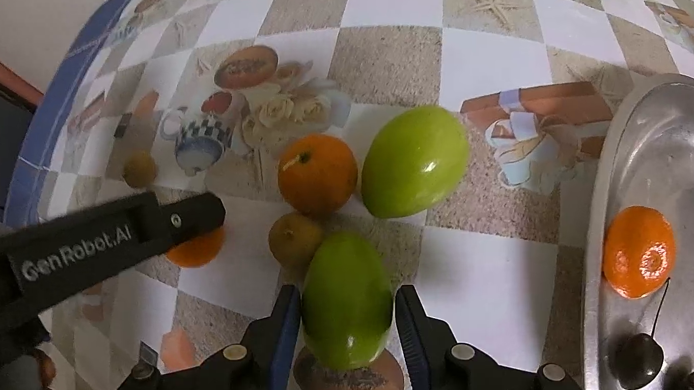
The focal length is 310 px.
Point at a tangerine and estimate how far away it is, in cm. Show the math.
Location: (316, 168)
Edges: (288, 203), (346, 145)
Size in the image = sqrt((346 - 288)^2 + (203 - 145)^2) = 82 px
Physical size: about 3.7 cm
Depth = focal length * physical size / size in the image = 310 * 3.7 / 82 = 14.0 cm
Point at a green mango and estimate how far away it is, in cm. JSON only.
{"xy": [348, 287], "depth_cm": 11.3}
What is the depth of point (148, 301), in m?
0.17
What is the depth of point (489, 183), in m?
0.14
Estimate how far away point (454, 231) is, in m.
0.14
